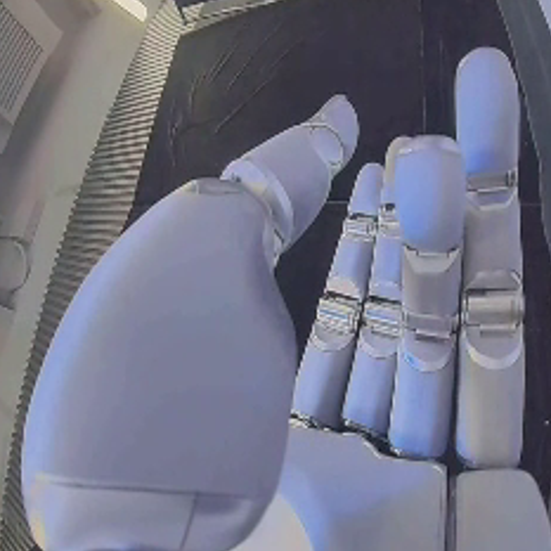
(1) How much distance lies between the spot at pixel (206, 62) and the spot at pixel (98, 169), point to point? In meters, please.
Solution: About 0.590 m
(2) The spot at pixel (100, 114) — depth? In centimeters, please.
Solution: About 135.4 cm
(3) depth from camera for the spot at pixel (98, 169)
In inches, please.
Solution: About 48.3 in
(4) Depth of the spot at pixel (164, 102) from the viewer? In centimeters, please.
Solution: About 114.6 cm
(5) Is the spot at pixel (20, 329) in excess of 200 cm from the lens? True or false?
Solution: False
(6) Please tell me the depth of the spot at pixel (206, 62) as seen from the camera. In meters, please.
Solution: About 1.104 m
